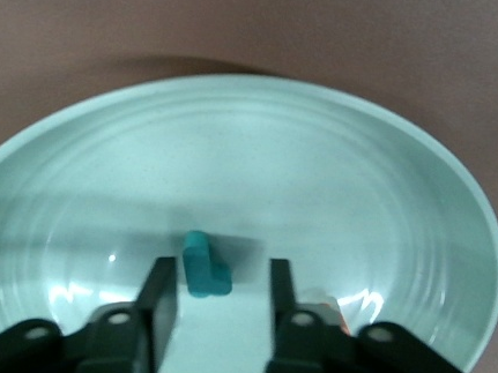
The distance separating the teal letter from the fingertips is 1.3cm.
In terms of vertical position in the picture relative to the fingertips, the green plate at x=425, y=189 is further up.
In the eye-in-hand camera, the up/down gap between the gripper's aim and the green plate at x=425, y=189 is 3.8cm up.
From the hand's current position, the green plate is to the right.
